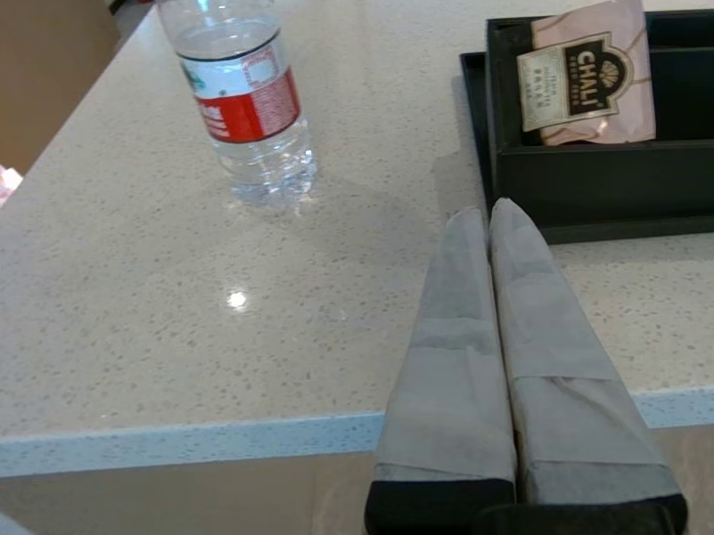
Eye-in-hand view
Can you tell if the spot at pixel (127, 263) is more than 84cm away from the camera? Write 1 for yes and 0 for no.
0

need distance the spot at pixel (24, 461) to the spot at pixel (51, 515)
9.4cm

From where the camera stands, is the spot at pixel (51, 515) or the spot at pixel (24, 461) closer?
the spot at pixel (24, 461)

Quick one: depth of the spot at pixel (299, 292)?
36.1cm

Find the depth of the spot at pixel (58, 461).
33.2cm

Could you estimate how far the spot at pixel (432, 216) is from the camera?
39.1cm

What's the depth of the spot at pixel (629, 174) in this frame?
32.0cm

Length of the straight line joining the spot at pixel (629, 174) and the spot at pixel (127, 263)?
32.5cm

